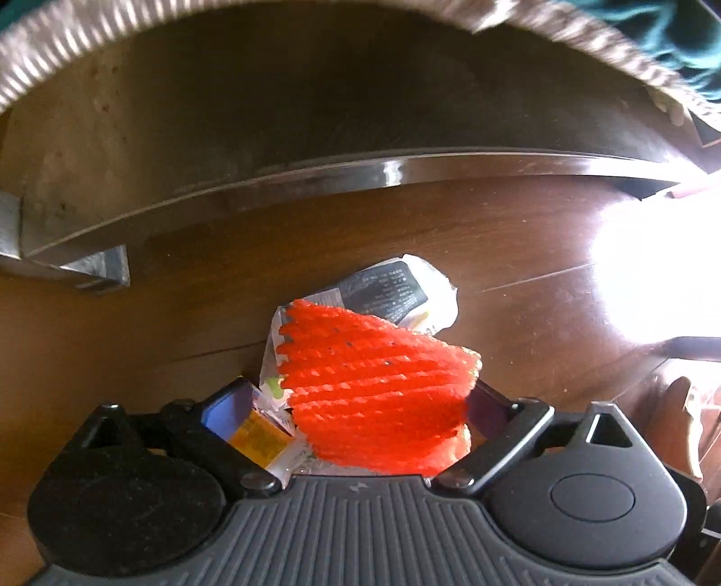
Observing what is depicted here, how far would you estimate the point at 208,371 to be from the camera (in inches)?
8.06

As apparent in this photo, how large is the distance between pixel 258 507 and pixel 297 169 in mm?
101

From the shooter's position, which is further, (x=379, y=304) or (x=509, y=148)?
(x=379, y=304)

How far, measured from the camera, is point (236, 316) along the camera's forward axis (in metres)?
0.210

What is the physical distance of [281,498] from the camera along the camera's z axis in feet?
0.180

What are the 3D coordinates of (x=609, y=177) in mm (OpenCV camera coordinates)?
(277, -134, 275)

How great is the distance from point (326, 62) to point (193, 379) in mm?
200

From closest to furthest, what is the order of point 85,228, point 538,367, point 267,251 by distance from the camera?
point 85,228
point 267,251
point 538,367

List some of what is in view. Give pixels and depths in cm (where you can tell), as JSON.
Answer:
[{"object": "yellow-labelled bottle", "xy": [261, 437]}, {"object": "crumpled black-and-white wrapper", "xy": [397, 293], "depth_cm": 18.5}, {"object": "orange foam net", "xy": [373, 387]}]

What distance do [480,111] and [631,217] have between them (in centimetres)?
30.0

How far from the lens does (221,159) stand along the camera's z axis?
104 mm

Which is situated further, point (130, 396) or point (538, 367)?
point (538, 367)

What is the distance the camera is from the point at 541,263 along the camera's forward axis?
250 mm

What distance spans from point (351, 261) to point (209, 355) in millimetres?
114

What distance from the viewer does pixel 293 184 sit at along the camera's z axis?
116mm

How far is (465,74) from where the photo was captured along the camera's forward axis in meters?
0.121

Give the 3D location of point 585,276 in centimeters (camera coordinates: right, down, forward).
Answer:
(21.0, -2.1, 25.8)

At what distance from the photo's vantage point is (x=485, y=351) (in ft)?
0.778
